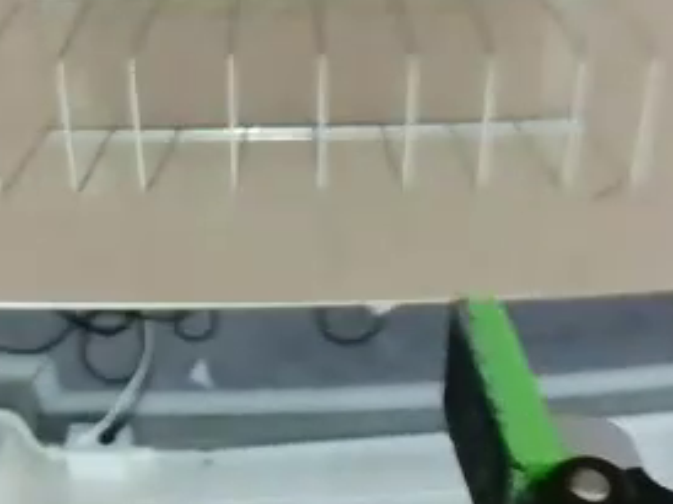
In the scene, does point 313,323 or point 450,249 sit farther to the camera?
point 313,323

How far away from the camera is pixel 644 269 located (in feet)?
1.723

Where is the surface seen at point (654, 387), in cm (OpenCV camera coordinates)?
(66.9, 29.3, 179.2)

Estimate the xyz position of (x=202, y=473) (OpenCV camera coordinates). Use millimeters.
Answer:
(-262, 449, 1751)

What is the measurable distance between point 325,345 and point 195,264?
1245 millimetres

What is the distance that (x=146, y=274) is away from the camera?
523 mm

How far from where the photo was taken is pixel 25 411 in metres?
1.816

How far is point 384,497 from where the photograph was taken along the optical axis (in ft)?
5.527

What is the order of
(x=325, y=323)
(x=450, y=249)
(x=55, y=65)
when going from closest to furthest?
(x=55, y=65), (x=450, y=249), (x=325, y=323)

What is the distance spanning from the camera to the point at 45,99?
46.7 centimetres

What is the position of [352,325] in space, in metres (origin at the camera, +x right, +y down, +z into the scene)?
(0.032, 0.143, 1.728)

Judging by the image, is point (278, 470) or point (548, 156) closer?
point (548, 156)

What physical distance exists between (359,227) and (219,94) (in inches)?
4.35

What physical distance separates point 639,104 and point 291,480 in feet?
4.547

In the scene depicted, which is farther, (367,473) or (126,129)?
(367,473)

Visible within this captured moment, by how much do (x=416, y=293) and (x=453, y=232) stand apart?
0.046 m

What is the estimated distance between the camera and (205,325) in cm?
172.6

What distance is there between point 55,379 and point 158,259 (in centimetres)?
139.0

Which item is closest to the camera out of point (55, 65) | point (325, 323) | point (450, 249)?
point (55, 65)

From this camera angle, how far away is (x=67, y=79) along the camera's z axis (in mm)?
461

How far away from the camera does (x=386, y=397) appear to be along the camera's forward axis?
1.809 metres

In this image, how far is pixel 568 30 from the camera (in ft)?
1.475

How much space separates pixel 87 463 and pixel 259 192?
1.451 m
